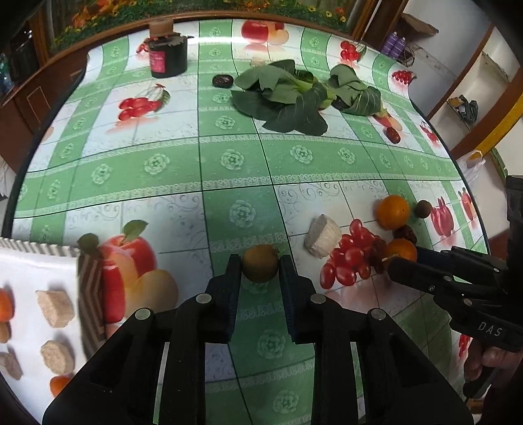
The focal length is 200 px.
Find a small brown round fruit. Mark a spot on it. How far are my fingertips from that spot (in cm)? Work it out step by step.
Where the fingertips would meet: pixel (258, 266), depth ≈ 13.1 cm
Small brown round fruit: pixel (260, 263), depth ≈ 11.6 cm
Ahead = object depth - fingertip depth = 11.6 - 13.1 = -1.5 cm
Right of the fingertips ≈ 0.1 cm
Down from the fingertips ≈ -0.5 cm
Distance = √(ahead² + right² + down²) = √((-1.5)² + 0.1² + (-0.5)²) = 1.6 cm
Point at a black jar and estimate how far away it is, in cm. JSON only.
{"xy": [168, 54], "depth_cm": 18.6}
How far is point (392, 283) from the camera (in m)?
0.151
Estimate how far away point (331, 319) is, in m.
0.066
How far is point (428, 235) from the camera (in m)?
0.188
